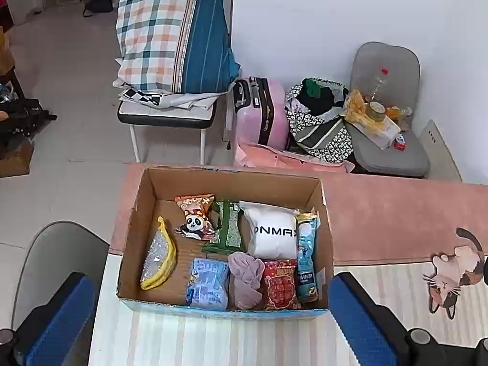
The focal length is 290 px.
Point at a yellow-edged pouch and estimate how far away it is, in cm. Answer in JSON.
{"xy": [157, 263], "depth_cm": 51.5}
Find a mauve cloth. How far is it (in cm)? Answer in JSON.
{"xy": [245, 277], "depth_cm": 48.6}
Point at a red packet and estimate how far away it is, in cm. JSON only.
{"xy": [281, 284], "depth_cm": 48.8}
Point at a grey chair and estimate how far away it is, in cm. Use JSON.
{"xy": [59, 260], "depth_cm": 48.2}
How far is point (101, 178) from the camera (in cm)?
158.0
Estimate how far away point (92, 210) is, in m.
1.462
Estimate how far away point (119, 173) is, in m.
1.599
